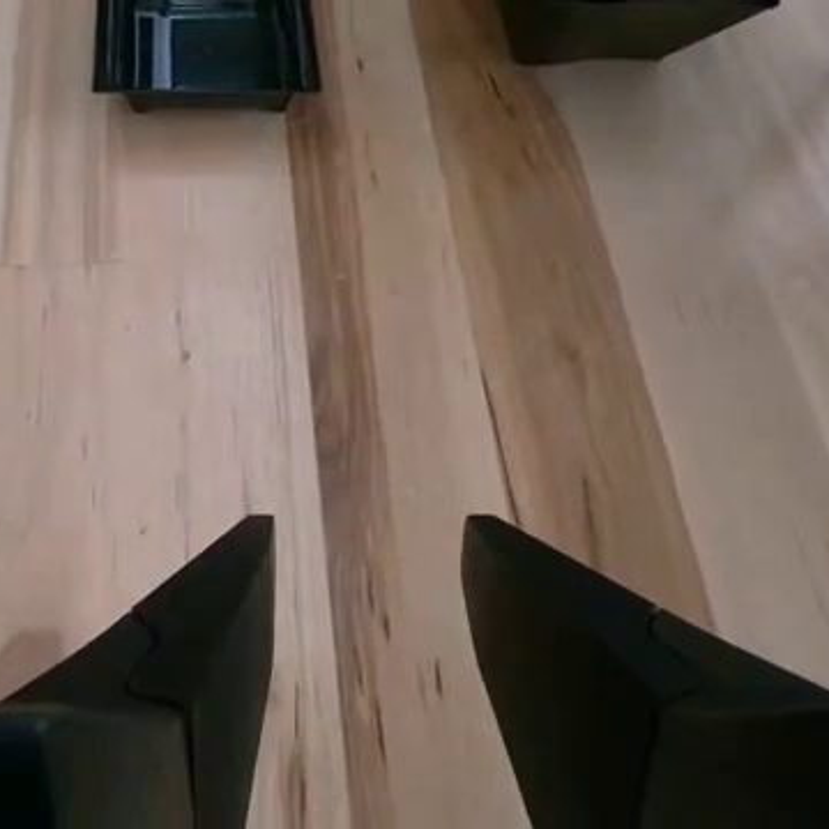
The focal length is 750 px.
<question>left or right of the jaws: the square plate at column 206, row 47</question>
<answer>left</answer>
<question>How far is it, along the gripper's heading, from the fingertips to the square plate at column 206, row 47 in cm?</question>
<answer>15.0 centimeters</answer>
